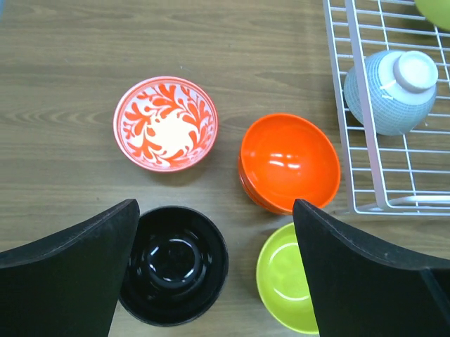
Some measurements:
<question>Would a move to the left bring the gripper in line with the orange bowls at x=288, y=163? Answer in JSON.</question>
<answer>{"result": false}</answer>
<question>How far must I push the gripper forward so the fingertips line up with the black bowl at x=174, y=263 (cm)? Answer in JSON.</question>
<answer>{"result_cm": 3.6}</answer>
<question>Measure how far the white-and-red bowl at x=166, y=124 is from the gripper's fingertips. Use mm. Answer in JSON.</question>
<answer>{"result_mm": 224}</answer>
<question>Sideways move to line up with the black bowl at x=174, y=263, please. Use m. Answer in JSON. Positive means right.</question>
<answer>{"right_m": -0.052}</answer>
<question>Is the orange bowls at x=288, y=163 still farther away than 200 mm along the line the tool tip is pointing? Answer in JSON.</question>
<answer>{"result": false}</answer>
